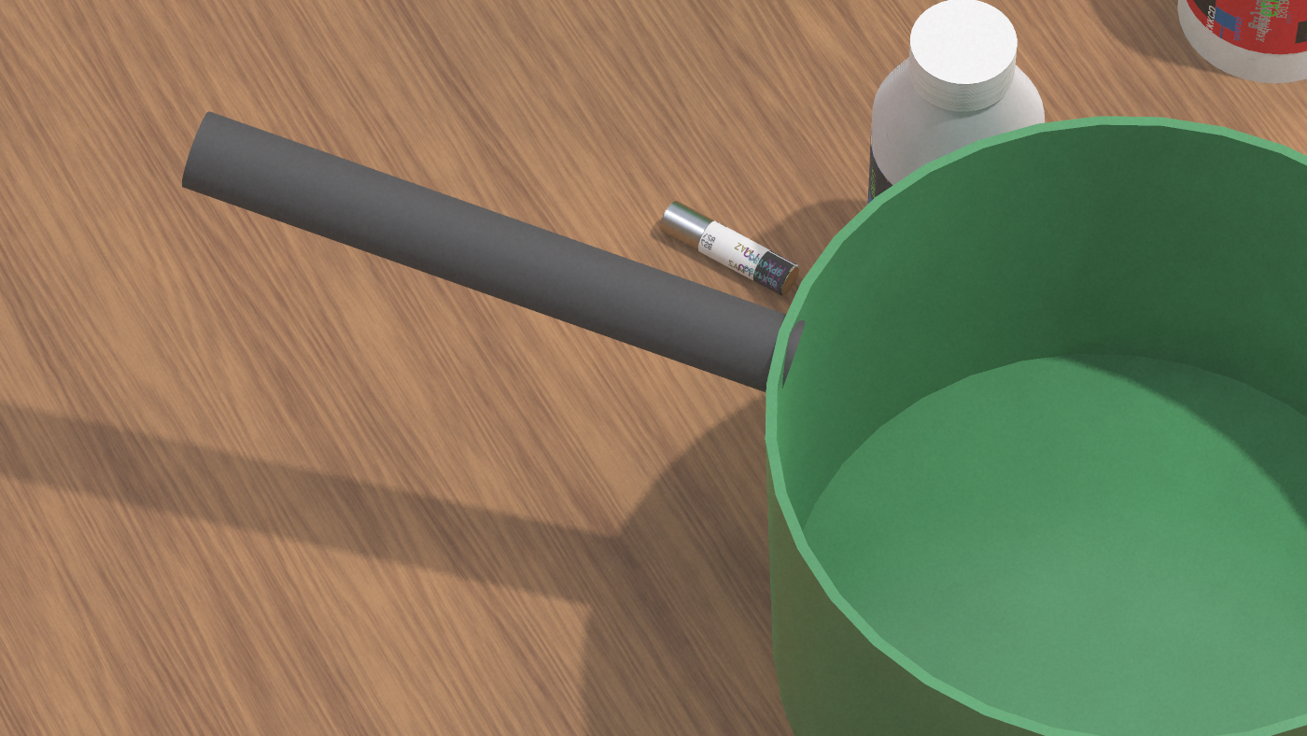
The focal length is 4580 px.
Question: How far away from the viewer does the spot at <1173, 474> sit? A rough figure will do. Tell me briefly.
Answer: The spot at <1173, 474> sits about 1.3 metres away.

Question: Quick one: depth of the battery located at <729, 247>? A rough figure will do. Tell me briefly.
Answer: The camera is 1.4 metres from the battery located at <729, 247>.

Question: For this image, is the spot at <318, 420> less than 0.7 metres away from the camera? Yes or no?
Answer: no

Question: What's the range from the camera to the spot at <1129, 384>? A rough figure will do. Tell me briefly.
Answer: The camera is 1.4 metres from the spot at <1129, 384>.

Question: For this image, determine the depth of the spot at <203, 148>. A rough figure will do. Tell me briefly.
Answer: Roughly 1.2 metres from the viewpoint.

Question: What's the z-distance of the spot at <856, 106> from the camera? A rough figure will do. Tell me briefly.
Answer: 1.4 metres.

Question: Does the spot at <252, 517> lie beyond 0.55 metres of the camera? Yes or no?
Answer: yes

